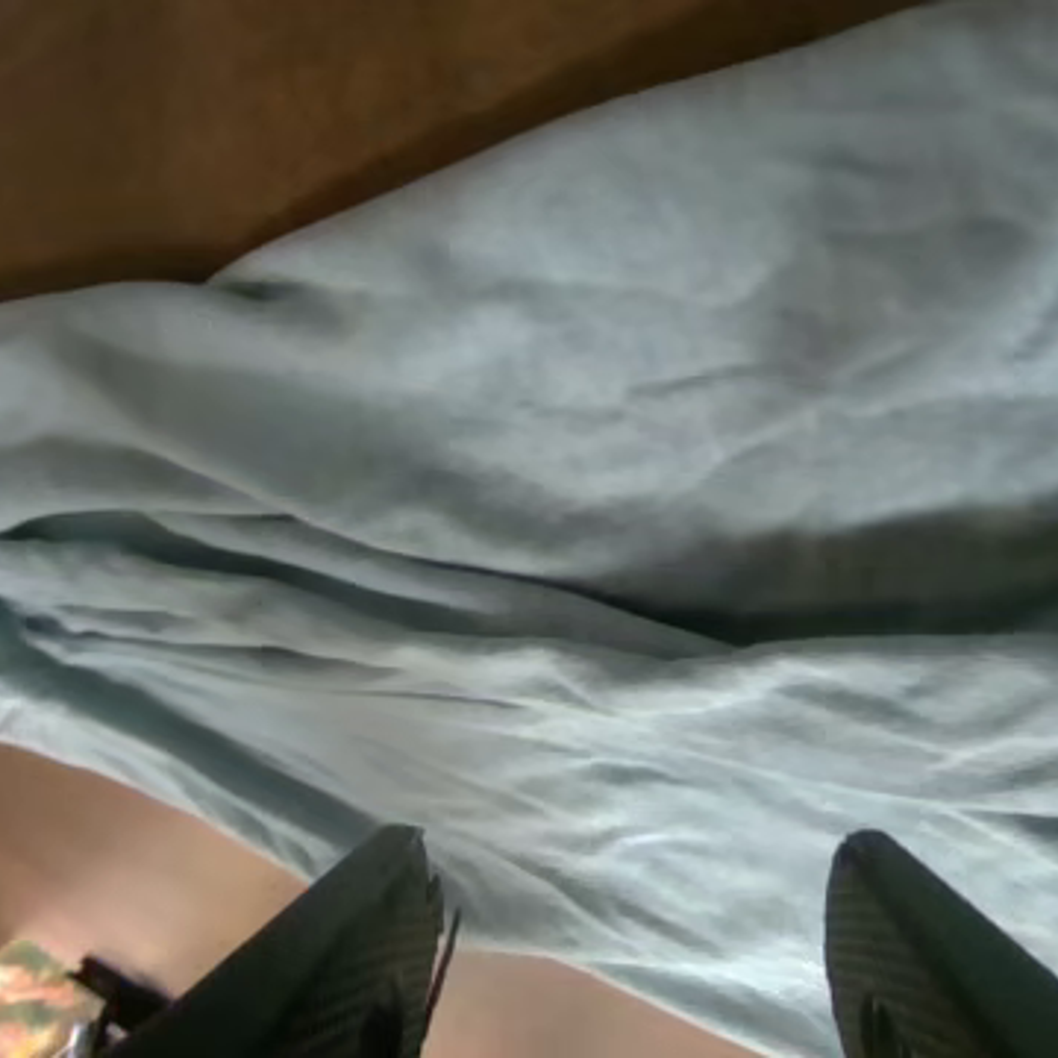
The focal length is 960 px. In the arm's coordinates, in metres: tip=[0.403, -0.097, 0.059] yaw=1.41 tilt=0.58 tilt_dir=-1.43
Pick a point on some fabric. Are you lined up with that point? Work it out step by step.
Fabric: at (830, 459)
Where the gripper would land: (873, 548)
Offset right in the image ≈ -0.009 m
Offset up in the image ≈ 0.013 m
Image right, in the arm's axes = (cos(yaw), sin(yaw)) = (cos(1.41), sin(1.41)) = (0.160, 0.987)
Image up, in the arm's axes = (-sin(yaw), cos(yaw)) = (-0.987, 0.160)
Move = offset right × image right + offset up × image up = -0.009 × (0.160, 0.987) + 0.013 × (-0.987, 0.160) = (-0.014, -0.007) m
Goal = tip + move = (0.403, -0.097) + (-0.014, -0.007) = (0.389, -0.104) m
Length of the move = √((-0.014)² + (-0.007)²) = 0.016 m
Lined up (within 0.02 m)? 0.016 < 0.02, so yes
